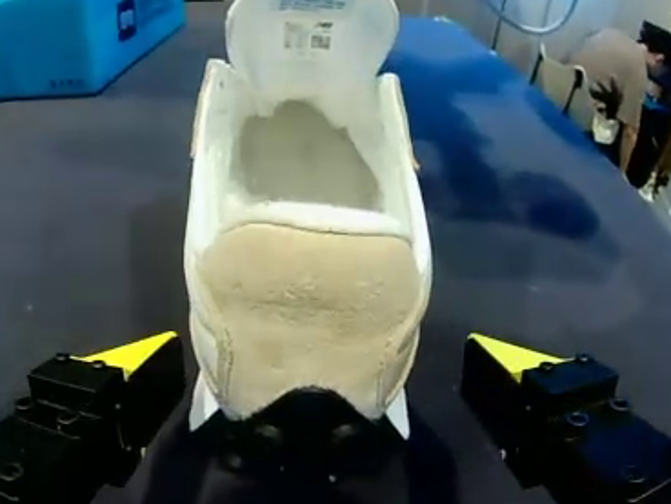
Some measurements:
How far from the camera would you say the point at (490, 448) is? 6.2 in.
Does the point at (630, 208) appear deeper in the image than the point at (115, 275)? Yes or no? Yes.
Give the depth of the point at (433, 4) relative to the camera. 69.0 in.
